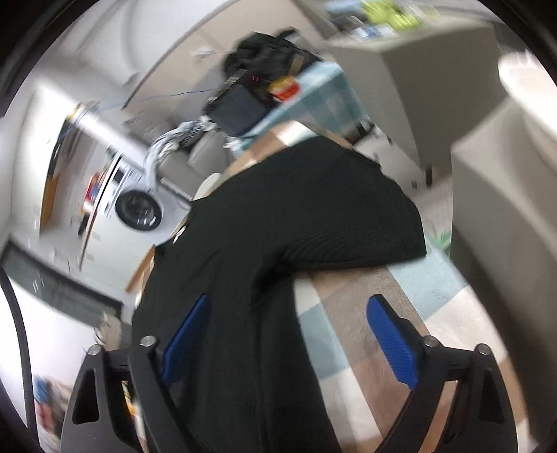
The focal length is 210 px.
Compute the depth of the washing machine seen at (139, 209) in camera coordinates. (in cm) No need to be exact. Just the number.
174
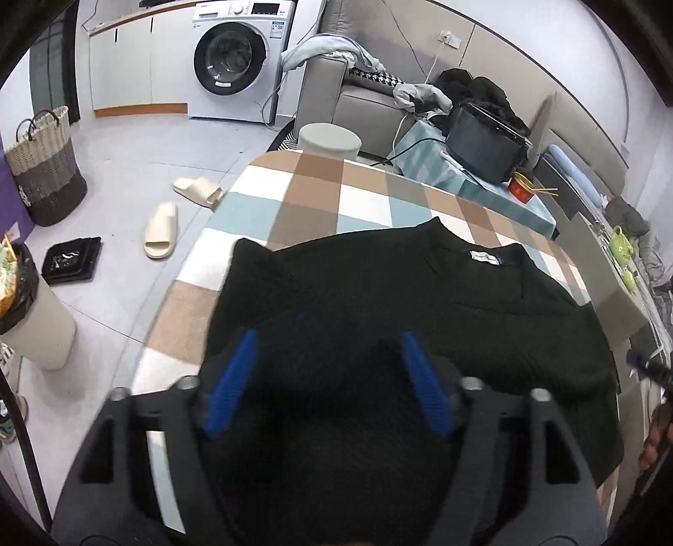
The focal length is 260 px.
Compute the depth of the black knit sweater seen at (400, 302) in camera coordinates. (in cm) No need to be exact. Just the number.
23
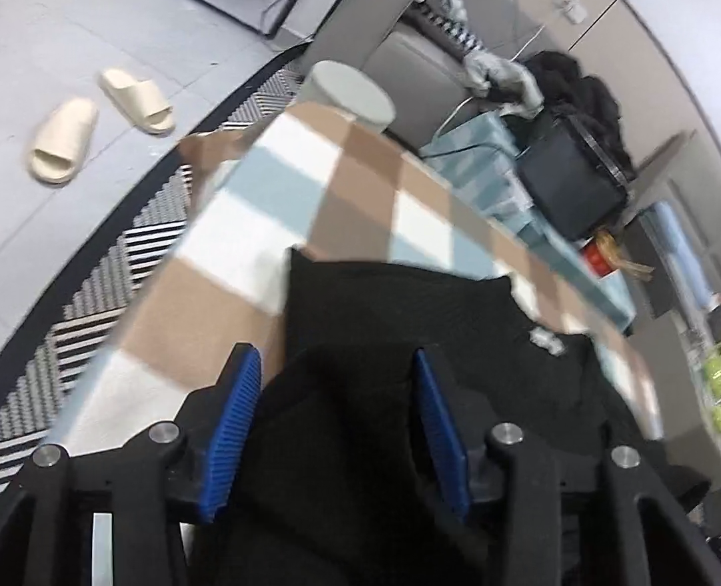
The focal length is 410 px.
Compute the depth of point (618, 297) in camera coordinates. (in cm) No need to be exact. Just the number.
105
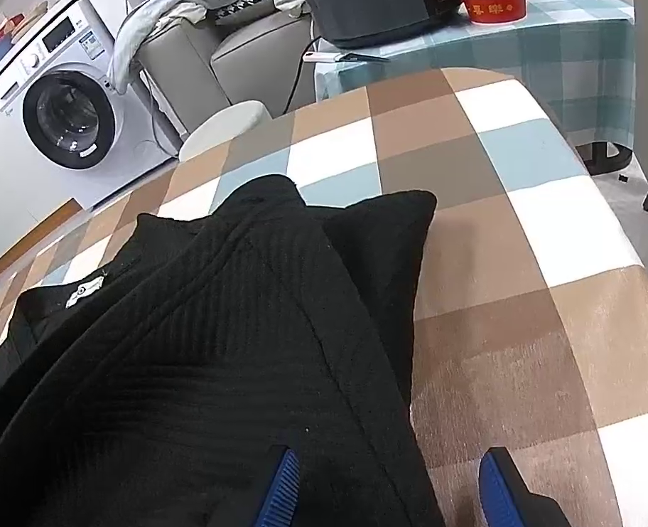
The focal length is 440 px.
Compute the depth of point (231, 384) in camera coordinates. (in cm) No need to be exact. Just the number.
18
